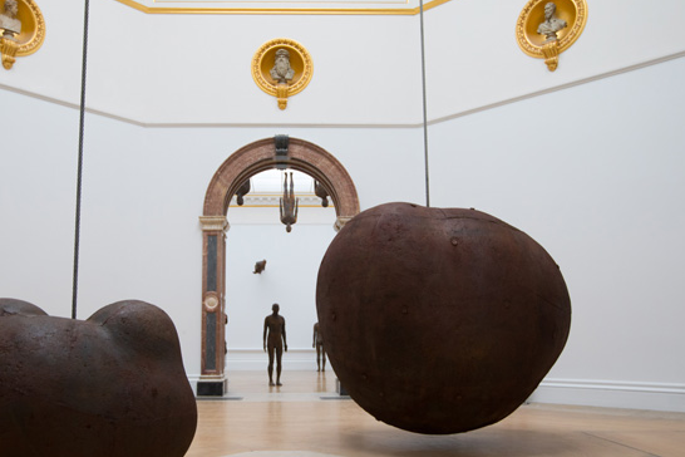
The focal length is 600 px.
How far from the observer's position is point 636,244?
26.3 feet

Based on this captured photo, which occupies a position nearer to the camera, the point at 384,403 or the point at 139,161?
the point at 384,403

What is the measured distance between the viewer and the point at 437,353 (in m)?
3.93

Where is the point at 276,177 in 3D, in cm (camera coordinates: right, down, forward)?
(-191, -146, 1726)

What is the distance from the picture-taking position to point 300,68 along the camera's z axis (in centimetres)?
1031

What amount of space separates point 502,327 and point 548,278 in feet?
1.91

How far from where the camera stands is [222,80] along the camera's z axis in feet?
33.0

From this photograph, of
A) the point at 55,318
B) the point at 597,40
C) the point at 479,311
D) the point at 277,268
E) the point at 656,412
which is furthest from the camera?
the point at 277,268

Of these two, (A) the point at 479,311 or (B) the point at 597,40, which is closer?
(A) the point at 479,311

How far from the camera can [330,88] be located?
10.1 meters

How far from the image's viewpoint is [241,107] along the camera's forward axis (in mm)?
10004

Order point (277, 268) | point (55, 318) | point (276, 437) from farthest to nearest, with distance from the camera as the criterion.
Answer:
point (277, 268), point (276, 437), point (55, 318)

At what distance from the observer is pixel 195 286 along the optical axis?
947cm

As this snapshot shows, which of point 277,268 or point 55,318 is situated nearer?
point 55,318

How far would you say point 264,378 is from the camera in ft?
42.0

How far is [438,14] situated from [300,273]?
8.28 meters

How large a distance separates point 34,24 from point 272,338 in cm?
672

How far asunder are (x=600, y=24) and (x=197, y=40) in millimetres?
6212

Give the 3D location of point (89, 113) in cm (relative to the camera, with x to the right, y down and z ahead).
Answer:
(-389, -177, 907)

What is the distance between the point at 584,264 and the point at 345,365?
5258 millimetres

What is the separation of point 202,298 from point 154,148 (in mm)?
2589

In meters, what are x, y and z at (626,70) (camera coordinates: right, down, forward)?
(3.81, -2.11, 8.36)

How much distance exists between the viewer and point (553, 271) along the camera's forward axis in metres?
4.39
